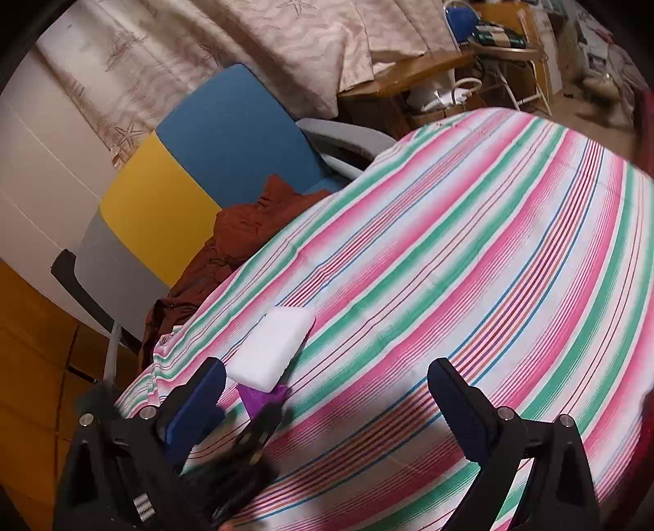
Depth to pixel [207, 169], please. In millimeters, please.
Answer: 690 millimeters
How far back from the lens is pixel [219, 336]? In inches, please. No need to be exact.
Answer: 13 inches
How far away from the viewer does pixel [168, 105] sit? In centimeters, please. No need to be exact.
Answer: 64 centimeters
